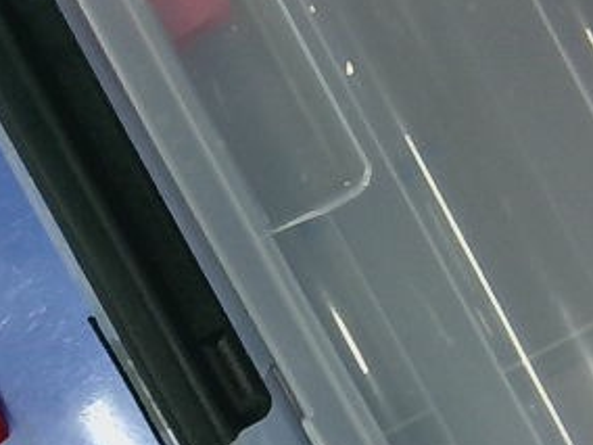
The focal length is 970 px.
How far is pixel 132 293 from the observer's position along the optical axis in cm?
29.4

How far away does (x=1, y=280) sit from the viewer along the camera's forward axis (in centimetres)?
45.9

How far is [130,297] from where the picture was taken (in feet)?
0.965

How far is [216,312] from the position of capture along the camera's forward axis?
30.4 cm

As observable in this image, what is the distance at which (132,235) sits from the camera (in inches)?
11.70

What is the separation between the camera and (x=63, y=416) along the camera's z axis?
1.513 feet

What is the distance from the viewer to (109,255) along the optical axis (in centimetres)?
29.4

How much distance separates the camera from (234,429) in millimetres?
298

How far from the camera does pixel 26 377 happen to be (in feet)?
1.511

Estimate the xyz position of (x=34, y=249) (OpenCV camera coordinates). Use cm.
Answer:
(-12.6, 1.3, 46.0)
